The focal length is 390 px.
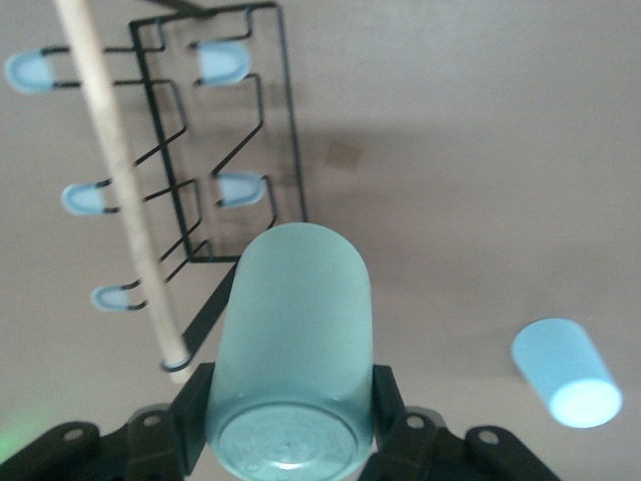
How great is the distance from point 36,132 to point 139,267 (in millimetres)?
270

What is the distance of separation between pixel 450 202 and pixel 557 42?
15.0cm

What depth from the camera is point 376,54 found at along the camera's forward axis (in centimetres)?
32.1

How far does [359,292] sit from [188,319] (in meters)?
0.343

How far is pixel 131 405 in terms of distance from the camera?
526 millimetres

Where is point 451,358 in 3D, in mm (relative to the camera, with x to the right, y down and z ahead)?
(145, 131, 436)

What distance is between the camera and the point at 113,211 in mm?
236

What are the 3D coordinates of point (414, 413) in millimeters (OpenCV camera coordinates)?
(27, 51, 116)

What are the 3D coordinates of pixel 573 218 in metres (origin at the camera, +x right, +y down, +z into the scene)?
(0.232, -0.021, 0.357)

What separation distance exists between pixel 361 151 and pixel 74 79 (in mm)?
273

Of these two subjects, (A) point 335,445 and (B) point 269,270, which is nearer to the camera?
(A) point 335,445

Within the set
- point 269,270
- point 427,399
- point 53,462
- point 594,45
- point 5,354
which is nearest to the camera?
point 53,462

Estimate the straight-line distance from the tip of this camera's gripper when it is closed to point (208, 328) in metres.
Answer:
0.152

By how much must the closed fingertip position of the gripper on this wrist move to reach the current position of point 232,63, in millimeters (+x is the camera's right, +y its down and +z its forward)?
(-36, -152, 35)

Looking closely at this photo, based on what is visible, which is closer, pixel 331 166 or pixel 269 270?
pixel 269 270

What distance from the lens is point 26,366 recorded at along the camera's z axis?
518mm

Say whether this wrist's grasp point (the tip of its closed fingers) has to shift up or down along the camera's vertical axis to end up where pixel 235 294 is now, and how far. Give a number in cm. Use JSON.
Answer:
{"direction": "up", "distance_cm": 3.8}

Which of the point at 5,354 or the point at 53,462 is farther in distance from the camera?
the point at 5,354

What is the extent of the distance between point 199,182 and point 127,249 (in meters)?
0.121

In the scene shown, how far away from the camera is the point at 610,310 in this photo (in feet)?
1.280

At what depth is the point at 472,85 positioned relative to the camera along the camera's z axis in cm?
32.2

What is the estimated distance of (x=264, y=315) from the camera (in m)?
0.142

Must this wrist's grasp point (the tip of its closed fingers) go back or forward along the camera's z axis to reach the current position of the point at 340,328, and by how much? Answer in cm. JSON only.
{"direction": "back", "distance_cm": 2.4}

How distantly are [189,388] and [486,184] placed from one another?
0.312 metres

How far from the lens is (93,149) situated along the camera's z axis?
15.01 inches

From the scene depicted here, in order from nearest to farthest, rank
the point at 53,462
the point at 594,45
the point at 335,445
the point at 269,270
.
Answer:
the point at 53,462 < the point at 335,445 < the point at 269,270 < the point at 594,45

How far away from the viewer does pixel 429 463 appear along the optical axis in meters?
0.098
